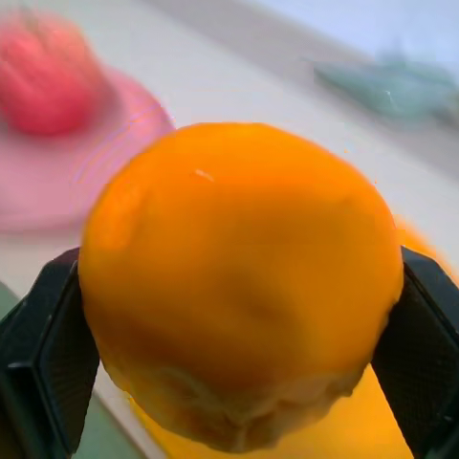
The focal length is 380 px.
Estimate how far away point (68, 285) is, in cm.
6.9
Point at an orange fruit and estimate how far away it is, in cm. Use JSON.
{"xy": [240, 281], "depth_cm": 5.8}
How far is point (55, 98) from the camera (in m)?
0.246
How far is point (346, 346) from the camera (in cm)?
6.1
